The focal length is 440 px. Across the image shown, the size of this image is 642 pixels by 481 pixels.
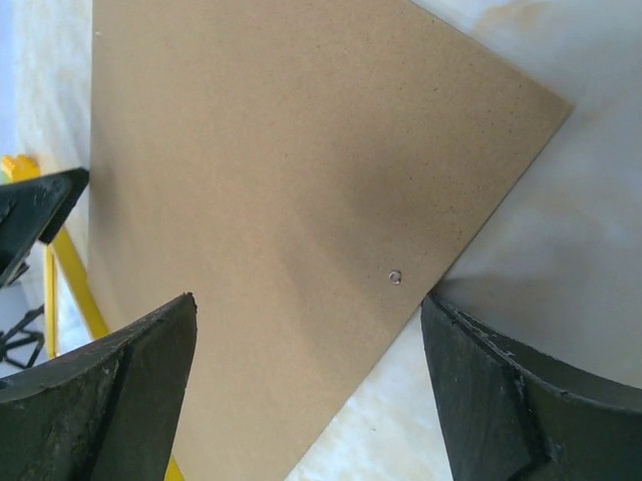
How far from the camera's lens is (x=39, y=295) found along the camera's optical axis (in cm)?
77.9

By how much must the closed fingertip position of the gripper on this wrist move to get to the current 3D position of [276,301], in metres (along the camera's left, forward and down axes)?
(0.018, 0.069, 0.009)

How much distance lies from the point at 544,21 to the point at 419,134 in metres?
0.045

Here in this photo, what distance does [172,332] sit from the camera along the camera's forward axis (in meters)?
0.121

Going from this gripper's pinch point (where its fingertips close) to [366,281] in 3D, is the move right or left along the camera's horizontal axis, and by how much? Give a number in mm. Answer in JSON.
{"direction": "right", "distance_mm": 22}

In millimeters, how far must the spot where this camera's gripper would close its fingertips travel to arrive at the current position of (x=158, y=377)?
55

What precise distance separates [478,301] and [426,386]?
4.3 cm

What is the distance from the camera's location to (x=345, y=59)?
153 mm

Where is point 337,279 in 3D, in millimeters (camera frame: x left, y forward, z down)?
(-7, 181, 16)

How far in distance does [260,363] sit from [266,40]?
16.6 centimetres

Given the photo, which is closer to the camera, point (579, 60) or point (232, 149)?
point (579, 60)

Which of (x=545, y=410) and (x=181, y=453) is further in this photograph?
(x=181, y=453)

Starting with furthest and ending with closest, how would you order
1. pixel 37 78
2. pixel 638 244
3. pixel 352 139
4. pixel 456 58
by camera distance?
pixel 37 78 > pixel 352 139 > pixel 456 58 > pixel 638 244

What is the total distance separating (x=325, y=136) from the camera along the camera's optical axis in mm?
168

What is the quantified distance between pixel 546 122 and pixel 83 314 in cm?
50.3

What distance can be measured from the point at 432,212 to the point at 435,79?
0.041m

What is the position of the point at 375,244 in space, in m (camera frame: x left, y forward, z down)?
(-0.020, 0.161, 0.001)

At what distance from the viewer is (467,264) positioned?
136 mm

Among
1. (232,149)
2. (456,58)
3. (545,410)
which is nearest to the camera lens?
(545,410)

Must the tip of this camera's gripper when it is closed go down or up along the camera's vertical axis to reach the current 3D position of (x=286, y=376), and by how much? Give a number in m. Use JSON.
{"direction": "down", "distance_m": 0.050}

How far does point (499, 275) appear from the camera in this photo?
12.9 cm

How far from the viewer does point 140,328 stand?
10.8cm

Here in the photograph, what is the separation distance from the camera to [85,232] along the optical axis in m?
0.458

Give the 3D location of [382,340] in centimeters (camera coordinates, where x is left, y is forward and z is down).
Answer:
(-2.4, 17.0, 3.9)

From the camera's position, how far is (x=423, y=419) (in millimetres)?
163

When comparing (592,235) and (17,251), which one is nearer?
(592,235)

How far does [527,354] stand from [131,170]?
0.306 metres
